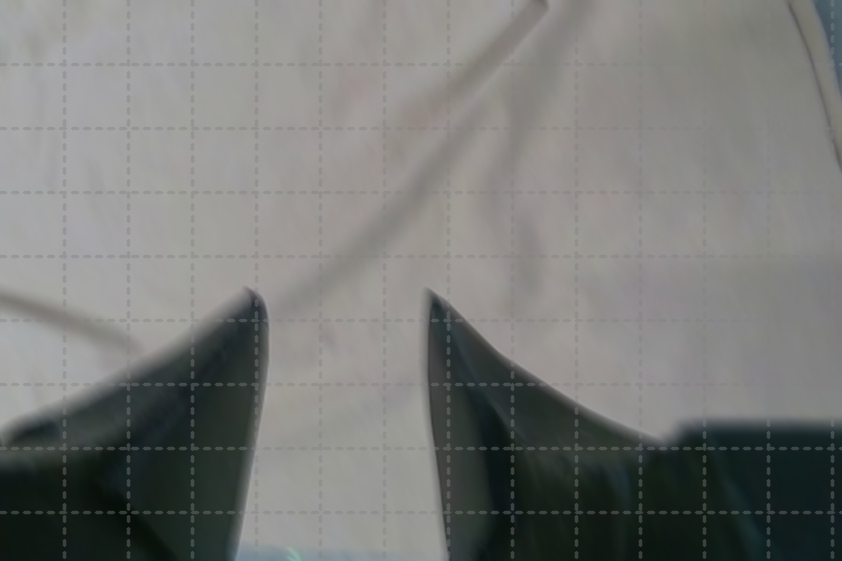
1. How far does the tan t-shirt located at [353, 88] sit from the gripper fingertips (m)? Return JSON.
{"result_m": 0.193}
